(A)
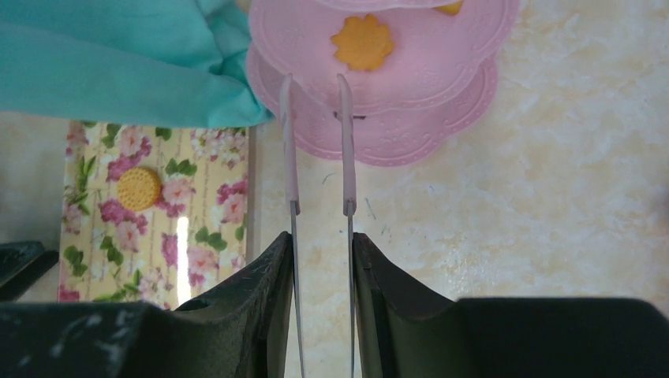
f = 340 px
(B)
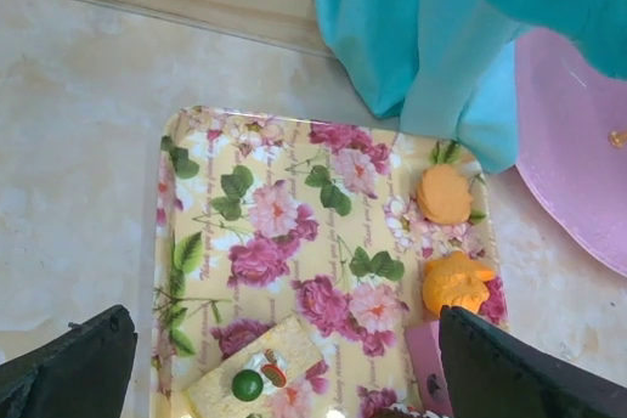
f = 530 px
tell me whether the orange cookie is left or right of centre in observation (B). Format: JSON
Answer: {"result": "right"}
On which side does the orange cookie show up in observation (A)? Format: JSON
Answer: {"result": "left"}
